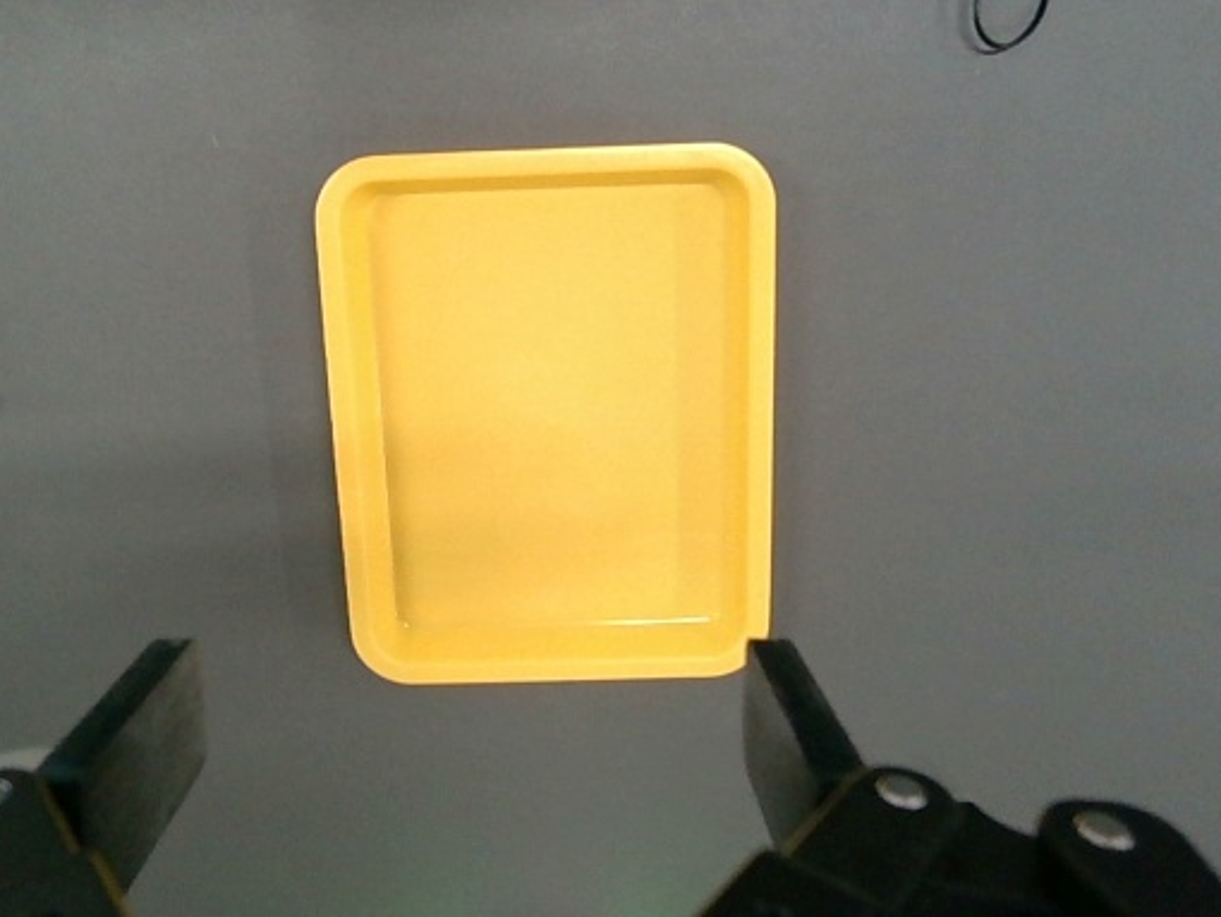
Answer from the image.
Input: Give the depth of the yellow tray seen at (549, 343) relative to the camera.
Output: Estimated at 22.6 in.
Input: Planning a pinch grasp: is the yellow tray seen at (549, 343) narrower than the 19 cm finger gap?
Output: nope
